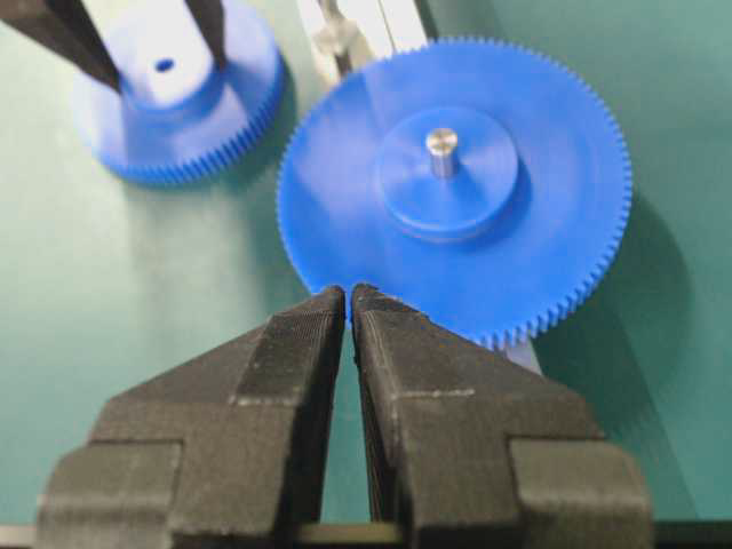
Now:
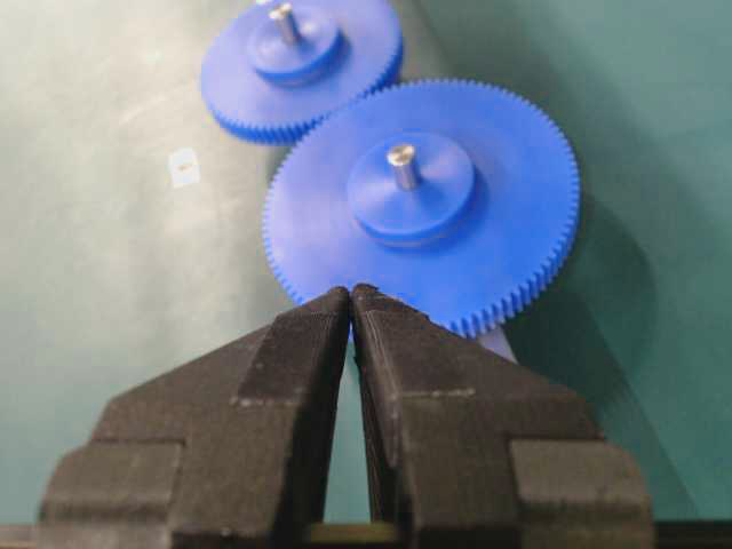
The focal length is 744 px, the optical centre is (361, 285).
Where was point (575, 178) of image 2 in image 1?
[629, 182]
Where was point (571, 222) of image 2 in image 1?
[619, 233]
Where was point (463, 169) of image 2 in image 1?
[507, 160]
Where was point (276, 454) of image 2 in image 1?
on the gripper
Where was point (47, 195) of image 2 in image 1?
[28, 113]
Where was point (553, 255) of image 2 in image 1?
[597, 270]
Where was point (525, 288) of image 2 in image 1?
[564, 306]
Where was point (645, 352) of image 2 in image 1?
[675, 371]
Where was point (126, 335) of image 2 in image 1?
[117, 290]
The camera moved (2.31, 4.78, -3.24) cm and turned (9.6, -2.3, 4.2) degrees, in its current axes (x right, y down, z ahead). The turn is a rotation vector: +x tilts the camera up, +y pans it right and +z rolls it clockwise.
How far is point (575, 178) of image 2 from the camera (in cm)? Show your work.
In image 1: (629, 182)
Lens distortion: small
Corrected for the turn = (629, 182) rotated by (-9.6, 2.3, -4.2) degrees = (656, 286)
Shift in y = 286 - 178 = 108 px
Pixels from centre = 286 - 285 = 1 px
Depth = (focal length · move down - pixels from centre · move ahead) / shift = (744 · 4.78 - 1 · (-3.24)) / 108 = (3556.32 - (-3.24)) / 108 = 3559.56 / 108 = 33.0 cm
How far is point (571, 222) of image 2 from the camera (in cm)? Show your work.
In image 1: (619, 233)
Lens distortion: small
Corrected for the turn = (619, 233) rotated by (-9.6, 2.3, -4.2) degrees = (653, 338)
Shift in y = 338 - 222 = 116 px
Pixels from centre = 338 - 285 = 53 px
Depth = (focal length · move down - pixels from centre · move ahead) / shift = (744 · 4.78 - 53 · (-3.24)) / 116 = (3556.32 - (-171.72)) / 116 = 3728.04 / 116 = 32.1 cm
